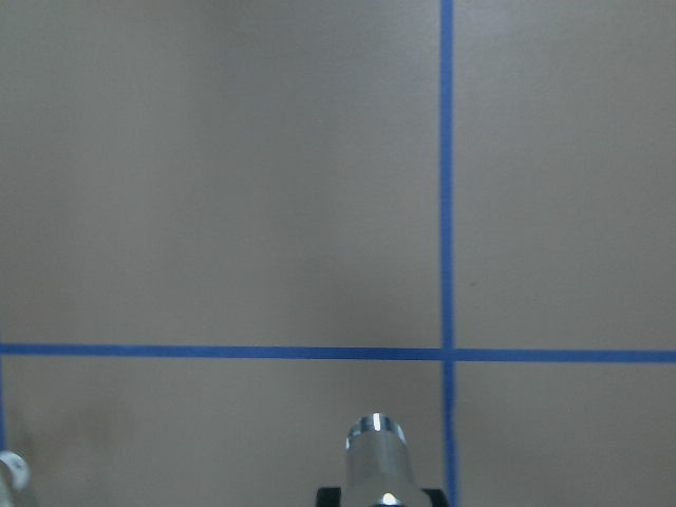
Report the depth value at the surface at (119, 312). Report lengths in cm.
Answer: 41.9 cm.
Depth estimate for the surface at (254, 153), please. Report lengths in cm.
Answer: 40.2 cm.
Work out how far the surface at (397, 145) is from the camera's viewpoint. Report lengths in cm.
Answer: 39.0 cm.
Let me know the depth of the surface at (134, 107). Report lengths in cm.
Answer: 41.1 cm.
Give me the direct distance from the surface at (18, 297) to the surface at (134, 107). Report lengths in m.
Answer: 0.196 m.
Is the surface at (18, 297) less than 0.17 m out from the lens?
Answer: No.
